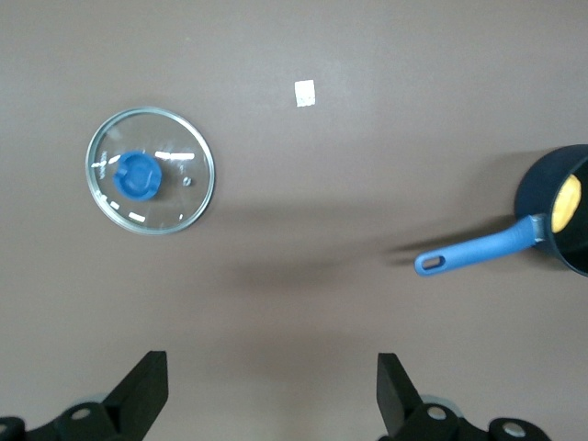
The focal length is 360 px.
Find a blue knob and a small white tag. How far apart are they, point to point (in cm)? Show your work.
Blue knob: at (138, 176), depth ≈ 44.1 cm
Small white tag: at (303, 87), depth ≈ 46.3 cm
Offset across the image ≈ 23.8 cm
Depth offset = 46.3 - 44.1 = 2.2 cm
Total distance = √(offset across the image² + depth offset²) = √(23.8² + 2.2²) = 23.9 cm
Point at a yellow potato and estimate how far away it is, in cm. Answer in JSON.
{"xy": [568, 197], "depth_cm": 46.0}
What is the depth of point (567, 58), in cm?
46.0
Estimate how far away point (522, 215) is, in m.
0.484
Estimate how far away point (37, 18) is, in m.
0.440
